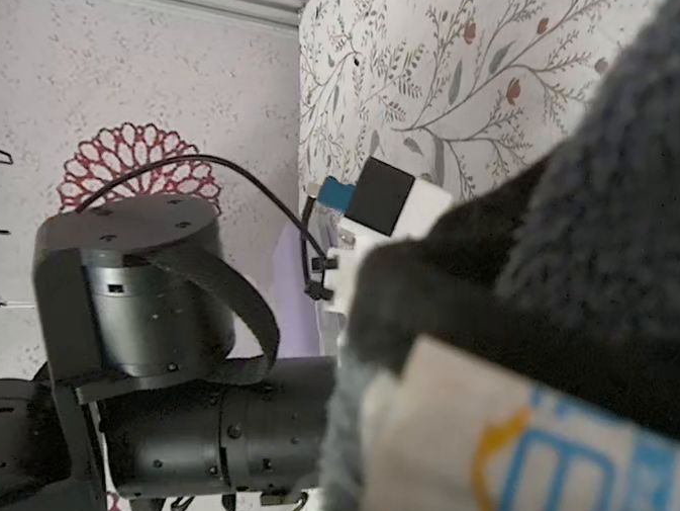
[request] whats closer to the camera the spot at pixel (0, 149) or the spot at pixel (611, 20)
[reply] spot at pixel (611, 20)
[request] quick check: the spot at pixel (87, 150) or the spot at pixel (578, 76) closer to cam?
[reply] spot at pixel (578, 76)
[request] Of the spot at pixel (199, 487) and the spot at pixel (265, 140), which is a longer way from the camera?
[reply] spot at pixel (265, 140)
